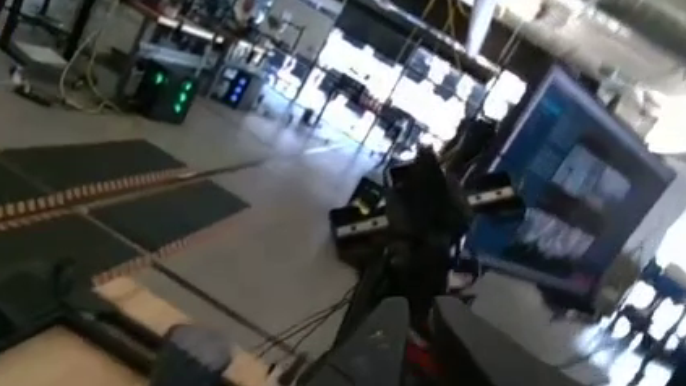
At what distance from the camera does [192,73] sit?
5061 millimetres

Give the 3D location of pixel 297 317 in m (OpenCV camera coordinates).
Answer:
(-0.252, 0.703, 2.941)

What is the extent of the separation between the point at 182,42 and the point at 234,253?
286.2 cm

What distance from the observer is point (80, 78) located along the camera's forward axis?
14.786 ft

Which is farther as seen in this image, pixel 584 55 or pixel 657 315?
pixel 584 55

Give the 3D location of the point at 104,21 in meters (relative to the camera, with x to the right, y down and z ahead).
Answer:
(-1.971, -1.412, 4.566)

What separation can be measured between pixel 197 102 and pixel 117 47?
141.7 cm

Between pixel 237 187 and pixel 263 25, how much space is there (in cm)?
243.6

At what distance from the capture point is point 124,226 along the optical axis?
2.875 m

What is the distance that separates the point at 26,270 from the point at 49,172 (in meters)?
2.038

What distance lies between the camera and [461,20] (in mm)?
5632

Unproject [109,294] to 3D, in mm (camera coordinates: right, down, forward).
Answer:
(-363, 159, 828)

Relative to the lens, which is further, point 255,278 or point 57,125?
point 57,125

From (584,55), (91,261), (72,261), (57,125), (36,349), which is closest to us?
(36,349)

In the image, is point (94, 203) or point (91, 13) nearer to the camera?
point (94, 203)

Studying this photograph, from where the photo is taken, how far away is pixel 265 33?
6.000 m

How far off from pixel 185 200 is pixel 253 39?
2.942 meters

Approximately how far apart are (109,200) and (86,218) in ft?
0.988

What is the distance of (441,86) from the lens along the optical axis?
5643mm

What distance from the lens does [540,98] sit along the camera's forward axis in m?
0.947

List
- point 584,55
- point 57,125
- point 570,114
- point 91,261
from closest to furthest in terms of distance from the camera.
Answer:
point 570,114 < point 91,261 < point 57,125 < point 584,55

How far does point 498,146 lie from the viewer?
0.976 metres

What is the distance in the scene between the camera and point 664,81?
196.11 inches
